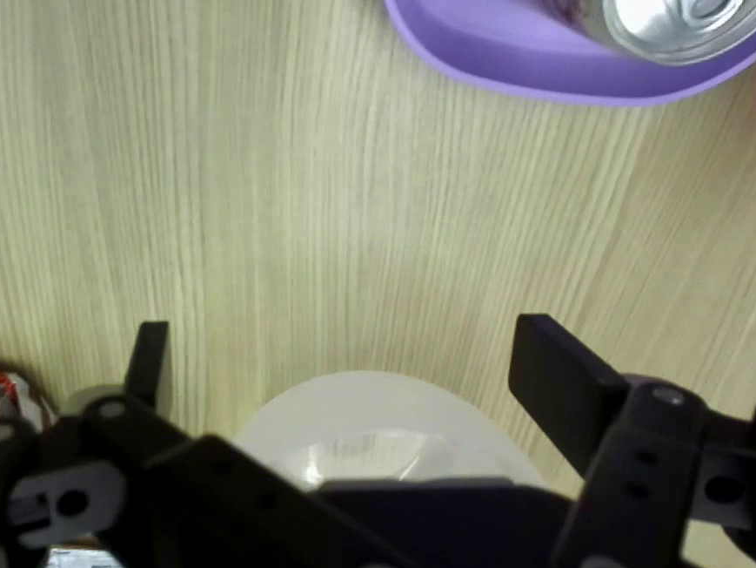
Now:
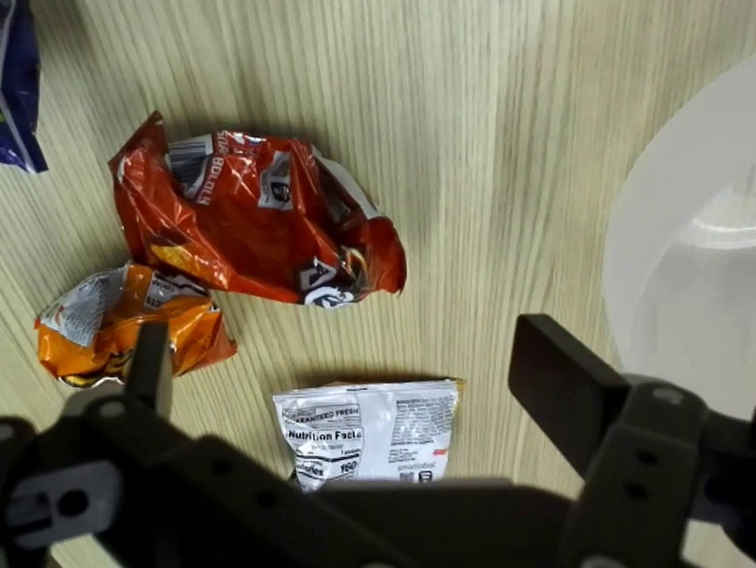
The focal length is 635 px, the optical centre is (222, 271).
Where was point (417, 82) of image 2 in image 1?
[103, 350]
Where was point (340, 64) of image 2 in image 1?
[48, 330]
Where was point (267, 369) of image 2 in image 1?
out of view
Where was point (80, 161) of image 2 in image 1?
out of view
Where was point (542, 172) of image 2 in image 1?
[196, 419]
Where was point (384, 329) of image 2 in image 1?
hidden
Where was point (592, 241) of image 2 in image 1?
hidden
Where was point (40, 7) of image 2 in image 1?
out of view
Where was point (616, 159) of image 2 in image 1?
[246, 420]
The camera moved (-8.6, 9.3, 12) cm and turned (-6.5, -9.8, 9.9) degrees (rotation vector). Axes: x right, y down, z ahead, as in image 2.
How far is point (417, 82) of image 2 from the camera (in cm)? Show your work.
Same point in image 1: (103, 350)
Lens distortion: small
With the camera's turn undone = (103, 350) rotated by (6.5, 9.8, -9.9) degrees = (222, 287)
Shift in y = 287 - 82 = 205 px
Pixels from centre = 287 - 271 = 16 px
Depth = (focal length × move down - pixels from centre × move ahead) / shift = (635 × 9.3 - 16 × 12) / 205 = (5905.5 - 192) / 205 = 5713.5 / 205 = 27.9 cm
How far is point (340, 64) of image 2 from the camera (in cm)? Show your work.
Same point in image 1: (48, 330)
Lens distortion: small
With the camera's turn undone = (48, 330) rotated by (6.5, 9.8, -9.9) degrees = (167, 276)
Shift in y = 276 - 64 = 212 px
Pixels from centre = 276 - 271 = 5 px
Depth = (focal length × move down - pixels from centre × move ahead) / shift = (635 × 9.3 - 5 × 12) / 212 = (5905.5 - 60) / 212 = 5845.5 / 212 = 27.6 cm
